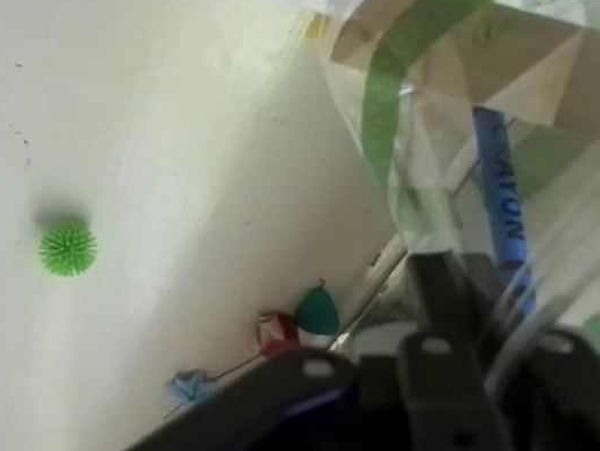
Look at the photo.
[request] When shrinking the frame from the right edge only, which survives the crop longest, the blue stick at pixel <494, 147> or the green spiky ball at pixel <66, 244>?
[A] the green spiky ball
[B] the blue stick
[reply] A
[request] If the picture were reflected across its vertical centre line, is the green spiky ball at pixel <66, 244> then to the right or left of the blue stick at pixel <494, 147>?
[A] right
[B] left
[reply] A
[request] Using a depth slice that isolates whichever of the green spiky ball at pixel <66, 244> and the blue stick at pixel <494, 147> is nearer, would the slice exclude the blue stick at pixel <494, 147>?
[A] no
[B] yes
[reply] A
